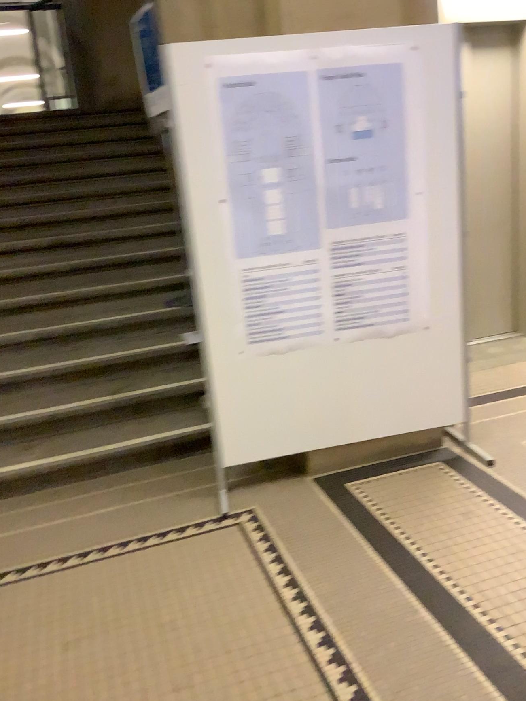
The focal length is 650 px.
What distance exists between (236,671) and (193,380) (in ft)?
6.25

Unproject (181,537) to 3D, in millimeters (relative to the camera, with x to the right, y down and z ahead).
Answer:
(-335, 770, 2678)

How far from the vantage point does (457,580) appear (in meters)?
2.23

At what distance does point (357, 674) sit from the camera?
1880 mm

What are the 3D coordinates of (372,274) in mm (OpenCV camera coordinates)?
(492, -344, 2902)

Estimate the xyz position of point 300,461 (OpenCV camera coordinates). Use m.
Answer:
(0.18, 0.54, 3.18)

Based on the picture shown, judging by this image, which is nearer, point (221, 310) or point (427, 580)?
point (427, 580)

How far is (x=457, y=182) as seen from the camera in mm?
2912

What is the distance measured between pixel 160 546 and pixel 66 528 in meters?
0.48

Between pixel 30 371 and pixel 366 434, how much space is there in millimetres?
1961

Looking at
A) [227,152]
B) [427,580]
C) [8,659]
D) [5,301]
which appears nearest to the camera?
[8,659]

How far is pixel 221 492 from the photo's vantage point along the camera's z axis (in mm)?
2936

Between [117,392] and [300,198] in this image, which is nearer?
[300,198]

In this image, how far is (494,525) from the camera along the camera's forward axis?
2516 millimetres

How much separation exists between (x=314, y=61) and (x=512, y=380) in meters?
2.36

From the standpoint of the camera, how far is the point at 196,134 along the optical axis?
102 inches

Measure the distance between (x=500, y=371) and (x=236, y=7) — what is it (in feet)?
8.85

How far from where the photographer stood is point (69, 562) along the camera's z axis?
257 centimetres

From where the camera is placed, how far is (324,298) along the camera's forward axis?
9.47 ft

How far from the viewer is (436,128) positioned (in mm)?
2800

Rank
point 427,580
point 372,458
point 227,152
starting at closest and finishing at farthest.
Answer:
1. point 427,580
2. point 227,152
3. point 372,458

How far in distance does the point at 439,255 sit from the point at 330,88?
889mm

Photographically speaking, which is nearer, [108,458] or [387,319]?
[387,319]
